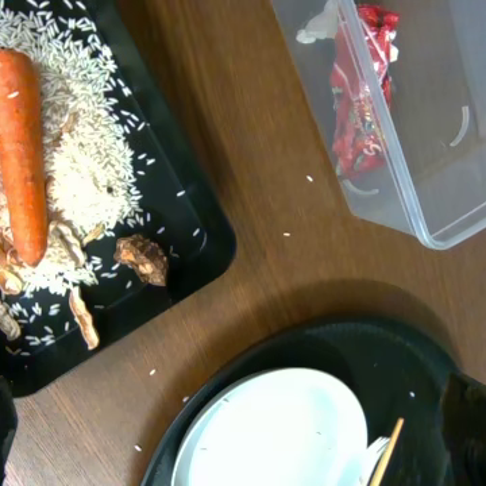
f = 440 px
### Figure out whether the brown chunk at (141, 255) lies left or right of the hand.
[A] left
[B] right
[A]

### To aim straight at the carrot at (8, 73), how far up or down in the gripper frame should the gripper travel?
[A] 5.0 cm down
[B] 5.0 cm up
[B]

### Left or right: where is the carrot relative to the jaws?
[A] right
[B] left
[B]

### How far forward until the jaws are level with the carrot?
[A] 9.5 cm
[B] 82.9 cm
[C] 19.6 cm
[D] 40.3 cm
[C]

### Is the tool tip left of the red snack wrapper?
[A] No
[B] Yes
[B]

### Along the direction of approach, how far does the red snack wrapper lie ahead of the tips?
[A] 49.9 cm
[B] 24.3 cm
[B]

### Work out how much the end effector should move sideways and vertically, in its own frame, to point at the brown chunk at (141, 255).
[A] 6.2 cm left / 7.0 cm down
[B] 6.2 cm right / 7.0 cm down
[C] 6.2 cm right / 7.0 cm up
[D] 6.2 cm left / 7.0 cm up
[A]

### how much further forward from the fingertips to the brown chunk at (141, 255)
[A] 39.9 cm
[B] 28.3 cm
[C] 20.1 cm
[C]

